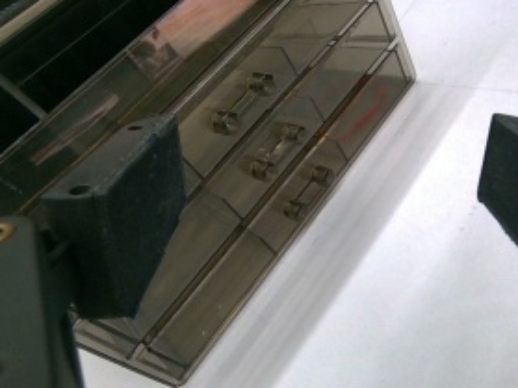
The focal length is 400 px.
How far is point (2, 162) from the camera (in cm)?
22.4
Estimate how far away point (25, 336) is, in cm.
4.9
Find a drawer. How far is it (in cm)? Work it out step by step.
Pixel: (190, 331)
Opposite edges: (170, 356), (263, 243)
Size in pixels = sqrt((263 - 170)^2 + (356 - 243)^2) = 146 px
Actual size: about 6.9 cm
Depth = focal length * actual size / size in pixels = 400 * 6.9 / 146 = 18.9 cm
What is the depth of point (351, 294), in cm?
19.1
